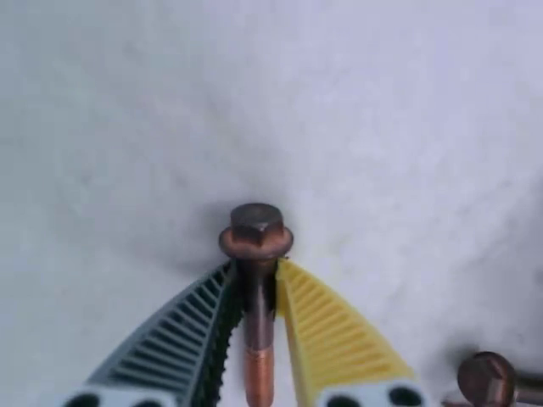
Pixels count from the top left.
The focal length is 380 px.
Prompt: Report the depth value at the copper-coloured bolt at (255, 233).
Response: Roughly 0.106 m.

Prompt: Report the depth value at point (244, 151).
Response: Roughly 0.117 m.

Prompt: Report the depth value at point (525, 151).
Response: Roughly 0.123 m.

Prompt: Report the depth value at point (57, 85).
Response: Roughly 0.111 m.

